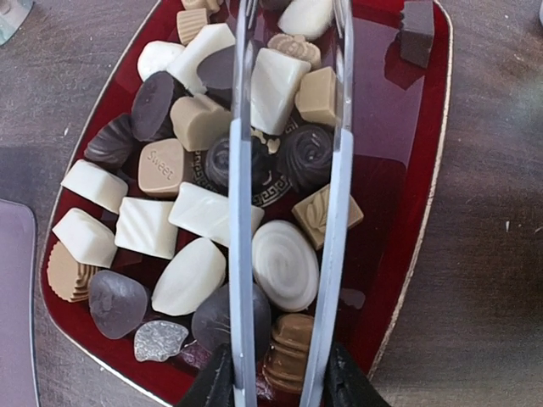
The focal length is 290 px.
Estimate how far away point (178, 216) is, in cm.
11.4
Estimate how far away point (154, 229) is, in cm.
11.4
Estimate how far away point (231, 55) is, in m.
0.118
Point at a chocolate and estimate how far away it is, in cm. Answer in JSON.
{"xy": [304, 157], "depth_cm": 11.0}
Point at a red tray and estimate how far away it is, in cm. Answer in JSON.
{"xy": [400, 97], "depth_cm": 12.7}
